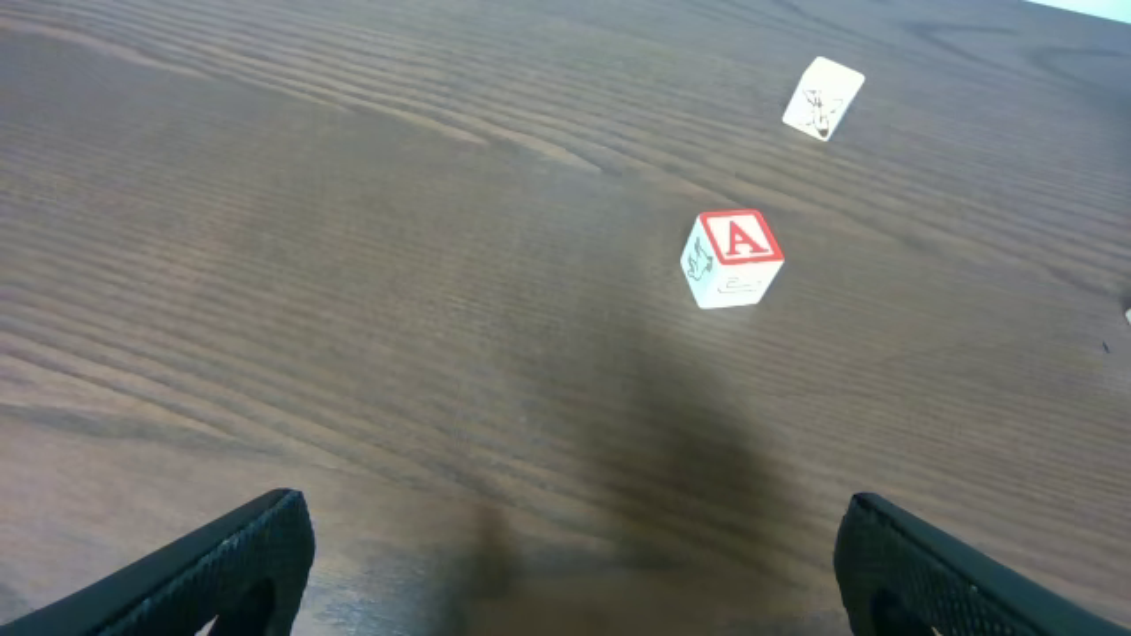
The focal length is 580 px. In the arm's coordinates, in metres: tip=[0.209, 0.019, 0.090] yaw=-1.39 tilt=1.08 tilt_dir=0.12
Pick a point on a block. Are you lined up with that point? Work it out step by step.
Block: pixel (732, 258)
Where the gripper would land if lowered straight down: (525, 617)
Gap right in the image ~ 0.075 m
Gap up in the image ~ 0.128 m
Image right, in the arm's axes = (cos(yaw), sin(yaw)) = (cos(-1.39), sin(-1.39)) = (0.180, -0.984)
Image up, in the arm's axes = (-sin(yaw), cos(yaw)) = (0.984, 0.180)
Move = gap right * image right + gap up * image up = 0.075 * (0.180, -0.984) + 0.128 * (0.984, 0.180) = (0.139, -0.051) m
Goal = tip + move = (0.209, 0.019) + (0.139, -0.051) = (0.348, -0.032) m
Distance to move = sqrt(0.139**2 + (-0.051)**2) = 0.148 m
Lined up (within 0.02 m)? 0.148 >= 0.02, so no
